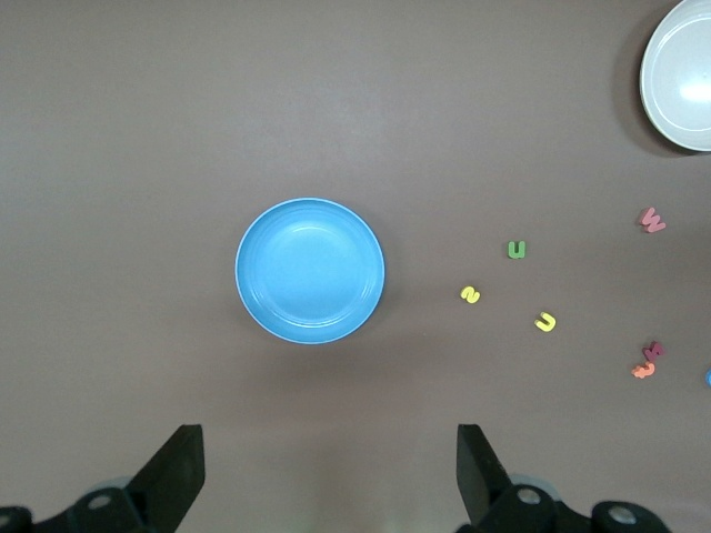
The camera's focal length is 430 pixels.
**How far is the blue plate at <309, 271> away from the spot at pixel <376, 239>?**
10.3 cm

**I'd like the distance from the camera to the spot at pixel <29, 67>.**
54.4 cm

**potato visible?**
no

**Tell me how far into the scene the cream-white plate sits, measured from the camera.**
55.8 cm

